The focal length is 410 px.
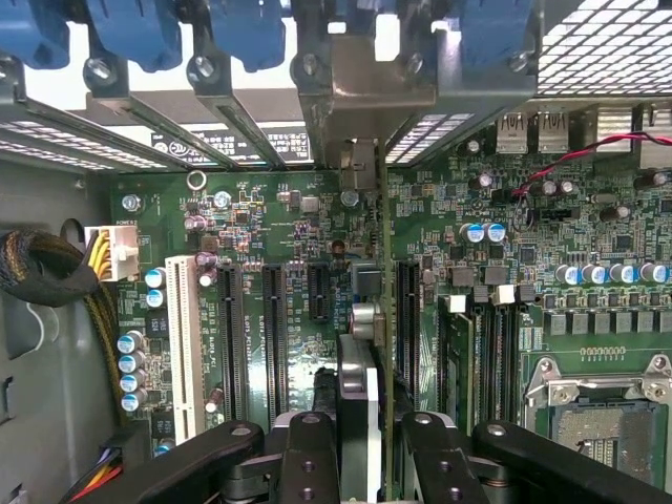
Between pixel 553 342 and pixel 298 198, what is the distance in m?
0.14

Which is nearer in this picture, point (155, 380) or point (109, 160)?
point (109, 160)

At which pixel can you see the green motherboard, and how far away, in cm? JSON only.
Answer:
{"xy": [274, 225], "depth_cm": 19.0}

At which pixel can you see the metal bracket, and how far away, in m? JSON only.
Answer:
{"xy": [364, 100], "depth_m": 0.084}

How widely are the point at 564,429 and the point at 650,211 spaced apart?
0.11m

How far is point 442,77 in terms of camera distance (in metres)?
0.08

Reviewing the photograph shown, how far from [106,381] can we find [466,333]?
16.4 centimetres

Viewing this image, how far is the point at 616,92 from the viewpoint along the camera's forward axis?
151mm

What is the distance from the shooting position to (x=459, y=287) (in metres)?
0.19

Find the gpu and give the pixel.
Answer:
[356, 362]

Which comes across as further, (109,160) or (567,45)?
(109,160)

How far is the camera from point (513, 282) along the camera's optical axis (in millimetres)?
194

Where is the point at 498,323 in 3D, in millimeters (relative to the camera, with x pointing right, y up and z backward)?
(76, -31, -192)

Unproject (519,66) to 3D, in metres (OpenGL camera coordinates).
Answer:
(0.036, 0.037, -0.079)

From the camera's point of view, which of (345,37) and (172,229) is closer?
(345,37)

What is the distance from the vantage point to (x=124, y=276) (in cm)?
17.6

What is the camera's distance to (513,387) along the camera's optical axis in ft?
0.64

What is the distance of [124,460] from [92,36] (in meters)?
0.17

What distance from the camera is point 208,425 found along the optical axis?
0.19m

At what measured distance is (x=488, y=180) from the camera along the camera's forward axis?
0.18 metres
